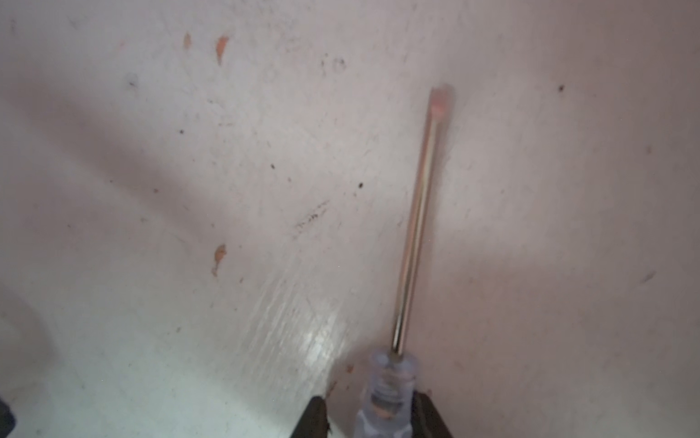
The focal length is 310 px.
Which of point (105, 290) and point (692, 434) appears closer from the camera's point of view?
point (692, 434)

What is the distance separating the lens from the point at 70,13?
115mm

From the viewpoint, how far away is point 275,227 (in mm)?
101

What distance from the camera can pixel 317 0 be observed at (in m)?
0.096

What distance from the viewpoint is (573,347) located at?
0.083 m

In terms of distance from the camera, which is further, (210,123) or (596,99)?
(210,123)

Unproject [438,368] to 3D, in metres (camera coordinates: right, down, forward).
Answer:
(0.028, 0.044, 0.091)

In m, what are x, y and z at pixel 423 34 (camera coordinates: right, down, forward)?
(0.021, -0.049, 0.090)

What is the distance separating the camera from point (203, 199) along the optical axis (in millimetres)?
106

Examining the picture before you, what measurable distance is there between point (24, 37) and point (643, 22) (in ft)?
0.651

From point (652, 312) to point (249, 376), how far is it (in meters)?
0.124

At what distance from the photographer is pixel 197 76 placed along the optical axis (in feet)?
0.345

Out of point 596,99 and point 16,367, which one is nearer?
point 596,99

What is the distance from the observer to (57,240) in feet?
0.393

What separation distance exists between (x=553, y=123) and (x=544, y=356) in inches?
2.45

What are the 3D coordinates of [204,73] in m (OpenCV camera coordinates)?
(-0.047, -0.044, 0.105)

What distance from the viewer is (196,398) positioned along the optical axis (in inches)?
4.32

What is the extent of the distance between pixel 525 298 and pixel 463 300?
0.017 metres

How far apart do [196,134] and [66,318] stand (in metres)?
0.086

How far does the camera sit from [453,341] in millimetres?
90
